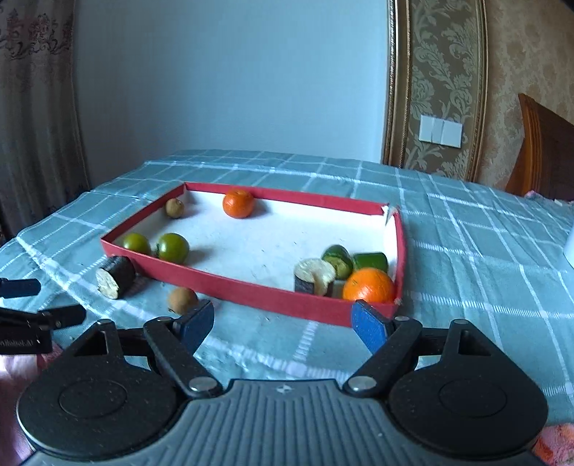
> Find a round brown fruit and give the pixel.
(181, 299)
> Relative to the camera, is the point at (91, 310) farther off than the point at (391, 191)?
no
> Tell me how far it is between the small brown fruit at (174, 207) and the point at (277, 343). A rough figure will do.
Estimated: 25 cm.
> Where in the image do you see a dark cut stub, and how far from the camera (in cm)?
(314, 276), 22 cm
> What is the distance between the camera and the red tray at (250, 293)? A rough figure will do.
Estimated at 22 cm.
